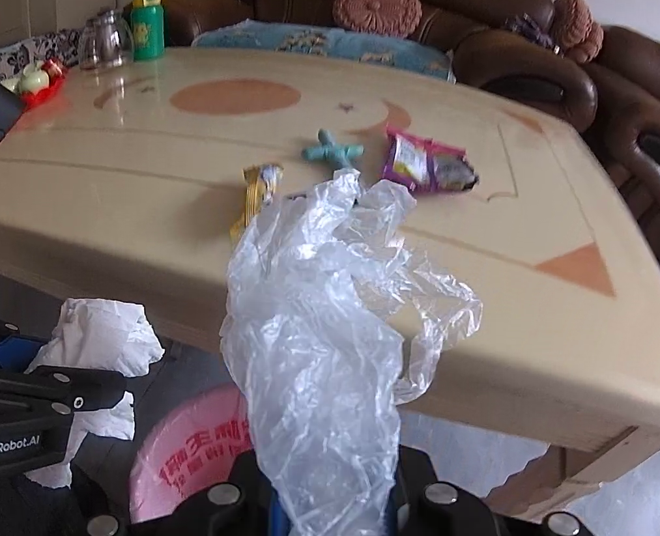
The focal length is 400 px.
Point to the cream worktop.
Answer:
(93, 189)

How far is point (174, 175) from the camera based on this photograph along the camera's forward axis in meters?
0.38

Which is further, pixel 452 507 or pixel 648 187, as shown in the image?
pixel 648 187

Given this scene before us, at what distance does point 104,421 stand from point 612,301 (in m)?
0.41

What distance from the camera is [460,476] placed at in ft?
2.03

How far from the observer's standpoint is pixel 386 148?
1.554 feet

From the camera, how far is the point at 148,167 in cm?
39.5

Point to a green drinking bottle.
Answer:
[146, 23]

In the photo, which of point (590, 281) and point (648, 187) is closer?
point (590, 281)

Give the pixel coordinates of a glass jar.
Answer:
[105, 40]

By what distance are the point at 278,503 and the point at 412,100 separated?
0.69 meters

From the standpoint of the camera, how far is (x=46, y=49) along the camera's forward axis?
1340mm

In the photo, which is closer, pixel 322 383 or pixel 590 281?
pixel 322 383

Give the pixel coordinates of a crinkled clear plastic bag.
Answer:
(326, 319)

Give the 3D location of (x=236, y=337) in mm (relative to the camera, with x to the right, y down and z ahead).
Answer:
(-24, 17, 98)

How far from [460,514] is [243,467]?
5.0cm

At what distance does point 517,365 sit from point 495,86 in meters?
1.17

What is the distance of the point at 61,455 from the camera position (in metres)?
0.10

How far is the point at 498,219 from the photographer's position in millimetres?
386

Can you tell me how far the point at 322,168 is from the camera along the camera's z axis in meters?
0.41

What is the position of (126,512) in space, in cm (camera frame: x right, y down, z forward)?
(-34.3, 39.0, 50.7)
